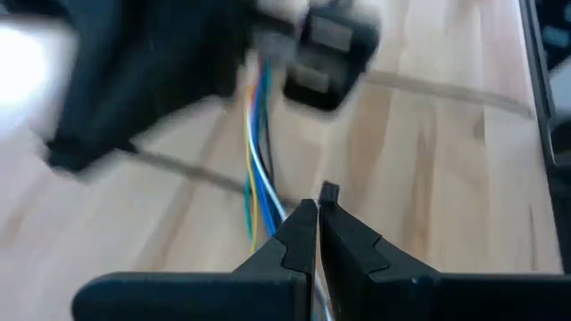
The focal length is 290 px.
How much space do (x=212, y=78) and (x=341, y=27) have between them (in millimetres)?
62

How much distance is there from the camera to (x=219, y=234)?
0.186 meters

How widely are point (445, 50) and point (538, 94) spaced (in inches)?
3.96

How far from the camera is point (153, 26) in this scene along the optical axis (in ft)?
0.342

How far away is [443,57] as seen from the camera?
11.80 inches

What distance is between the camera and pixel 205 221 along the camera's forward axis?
7.44 inches

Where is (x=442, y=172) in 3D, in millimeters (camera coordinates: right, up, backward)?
(124, -7, -230)

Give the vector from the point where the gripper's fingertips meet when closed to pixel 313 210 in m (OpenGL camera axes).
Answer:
(-0.002, 0.004, 0.016)

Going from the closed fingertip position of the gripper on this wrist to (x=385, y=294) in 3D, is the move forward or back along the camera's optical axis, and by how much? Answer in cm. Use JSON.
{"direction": "back", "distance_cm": 6.1}

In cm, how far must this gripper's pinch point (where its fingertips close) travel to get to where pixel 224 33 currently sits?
7.8

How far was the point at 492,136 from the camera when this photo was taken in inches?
10.04

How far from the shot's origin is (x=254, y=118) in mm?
233

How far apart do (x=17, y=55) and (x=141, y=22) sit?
0.207 m

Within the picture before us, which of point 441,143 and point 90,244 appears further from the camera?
point 441,143

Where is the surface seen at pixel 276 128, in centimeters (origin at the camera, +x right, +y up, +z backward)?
(-0.9, 2.7, -23.1)

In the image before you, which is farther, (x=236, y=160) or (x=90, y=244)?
(x=236, y=160)

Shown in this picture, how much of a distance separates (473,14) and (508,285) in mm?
417

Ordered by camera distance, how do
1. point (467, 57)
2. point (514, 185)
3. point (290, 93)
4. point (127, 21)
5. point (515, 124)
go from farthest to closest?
point (467, 57)
point (515, 124)
point (514, 185)
point (290, 93)
point (127, 21)

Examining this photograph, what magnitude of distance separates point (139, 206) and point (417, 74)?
10.63 inches

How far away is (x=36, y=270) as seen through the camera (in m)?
0.164

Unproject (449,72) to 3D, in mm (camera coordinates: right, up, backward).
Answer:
(163, 92, -290)

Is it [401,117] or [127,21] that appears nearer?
[127,21]

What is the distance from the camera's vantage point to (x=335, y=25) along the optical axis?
0.128 m

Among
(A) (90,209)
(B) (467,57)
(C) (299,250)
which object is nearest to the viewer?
(C) (299,250)

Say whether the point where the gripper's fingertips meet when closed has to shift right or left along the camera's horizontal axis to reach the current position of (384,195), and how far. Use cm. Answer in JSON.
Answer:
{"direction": "right", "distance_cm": 6.2}

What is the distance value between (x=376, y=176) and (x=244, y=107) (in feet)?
0.387

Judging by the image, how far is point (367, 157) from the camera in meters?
0.228
